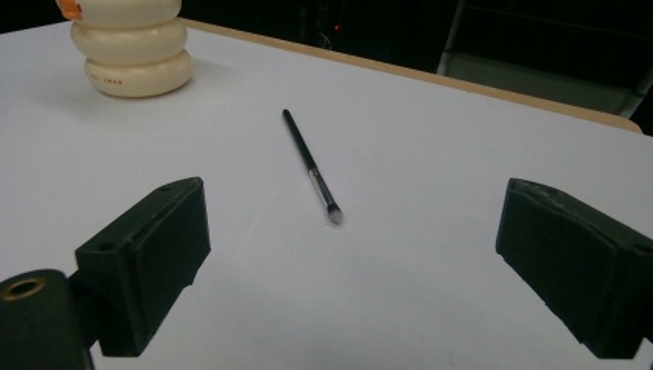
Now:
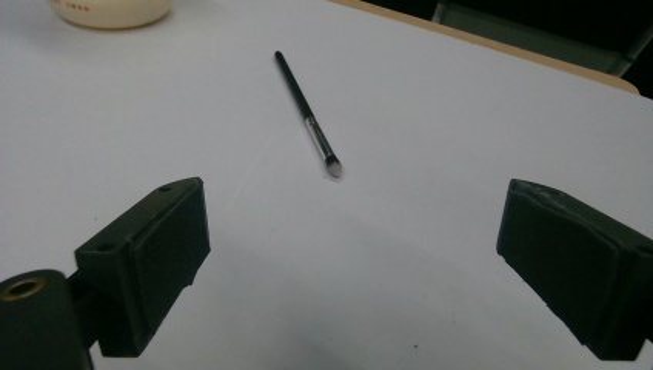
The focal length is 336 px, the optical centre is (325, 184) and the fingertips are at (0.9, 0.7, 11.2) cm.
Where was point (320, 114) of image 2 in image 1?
[322, 165]
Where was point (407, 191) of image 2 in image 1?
[406, 235]
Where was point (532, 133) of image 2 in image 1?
[531, 174]
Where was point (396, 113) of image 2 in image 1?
[396, 161]
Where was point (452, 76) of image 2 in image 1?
[451, 124]
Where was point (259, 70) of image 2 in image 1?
[268, 127]
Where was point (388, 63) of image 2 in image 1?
[390, 115]
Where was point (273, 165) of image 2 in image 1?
[278, 214]
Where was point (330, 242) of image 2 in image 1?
[330, 286]
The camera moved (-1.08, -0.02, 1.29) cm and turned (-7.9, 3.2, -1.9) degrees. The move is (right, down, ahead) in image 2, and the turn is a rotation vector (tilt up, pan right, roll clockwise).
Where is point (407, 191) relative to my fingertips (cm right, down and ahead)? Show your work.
In image 1: (406, 235)
Lens distortion: small
Corrected for the turn = (406, 235) rotated by (7.9, -3.2, 1.9) degrees = (385, 190)
Shift in x = 385 - 407 = -22 px
Pixels from centre = 385 - 325 = 60 px
Depth = (focal length * move right - pixels from centre * move ahead) / shift = (336 * (-1.08) - 60 * 1.29) / (-22) = (-362.88 - 77.4) / (-22) = -440.28 / (-22) = 20.0 cm
Right of the camera = (x - centre x) * depth / focal length = (407 - 325) * 20.0 / 336 = 4.9 cm
Down from the camera = (y - centre y) * depth / focal length = (191 - 184) * 20.0 / 336 = 0.4 cm
From the fingertips = (right, down, depth) - fingertips = (4.9, 0.4, 20.0) - (0.9, 0.7, 11.2) = (4.0, -0.3, 8.8) cm
Between the fingers? no
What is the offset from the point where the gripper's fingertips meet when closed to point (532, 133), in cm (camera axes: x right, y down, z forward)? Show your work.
In image 1: (531, 174)
Lens distortion: small
Corrected for the turn = (531, 174) rotated by (7.9, -3.2, 1.9) degrees = (509, 135)
Shift in x = 509 - 532 = -23 px
Pixels from centre = 509 - 325 = 184 px
Depth = (focal length * move right - pixels from centre * move ahead) / shift = (336 * (-1.08) - 184 * 1.29) / (-23) = (-362.88 - 237.36) / (-23) = -600.24 / (-23) = 26.1 cm
Right of the camera = (x - centre x) * depth / focal length = (532 - 325) * 26.1 / 336 = 16.1 cm
Down from the camera = (y - centre y) * depth / focal length = (133 - 184) * 26.1 / 336 = -4.0 cm
From the fingertips = (right, down, depth) - fingertips = (16.1, -4.0, 26.1) - (0.9, 0.7, 11.2) = (15.2, -4.7, 14.9) cm
Between the fingers? no
